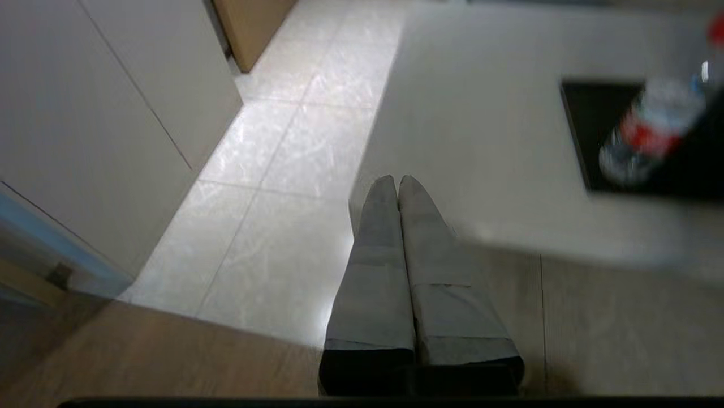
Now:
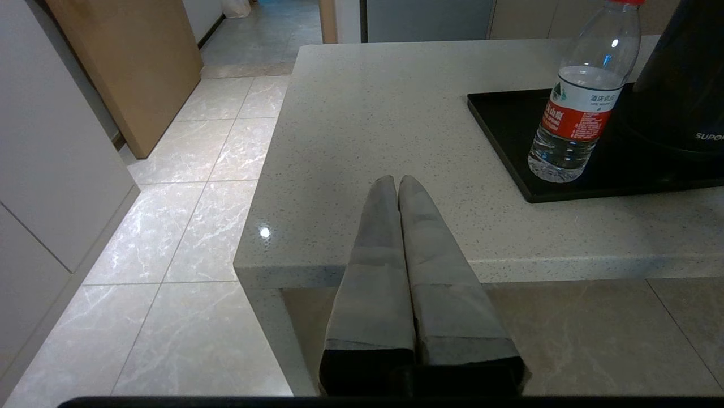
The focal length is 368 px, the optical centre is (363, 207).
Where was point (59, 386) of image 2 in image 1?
[183, 254]
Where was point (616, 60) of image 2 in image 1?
[697, 91]
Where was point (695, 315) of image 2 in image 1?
out of view
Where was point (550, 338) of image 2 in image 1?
[594, 303]
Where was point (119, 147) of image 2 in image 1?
[227, 59]
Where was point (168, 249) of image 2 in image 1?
[264, 161]
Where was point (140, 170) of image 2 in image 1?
[243, 83]
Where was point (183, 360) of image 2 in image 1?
[272, 254]
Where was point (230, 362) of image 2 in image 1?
[308, 264]
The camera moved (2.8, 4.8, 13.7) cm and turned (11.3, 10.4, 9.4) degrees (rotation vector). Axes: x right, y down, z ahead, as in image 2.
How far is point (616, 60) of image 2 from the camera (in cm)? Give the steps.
Same point in image 1: (697, 91)
Lens distortion: small
Without the rotation = (697, 91) rotated by (-11.3, -10.4, -9.4) degrees = (566, 137)
Disparity in y = 137 - 60 = 77 px
Pixels from centre = 137 - 207 = -70 px
Depth = (focal length × move down - pixels from centre × move ahead) / disparity = (368 × 4.8 - (-70) × 13.7) / 77 = (1766.4 - (-959)) / 77 = 2725.4 / 77 = 35.4 cm
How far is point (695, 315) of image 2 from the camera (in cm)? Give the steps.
Same point in image 1: out of view, so can't triangulate
Estimated depth ≈ 118.9 cm
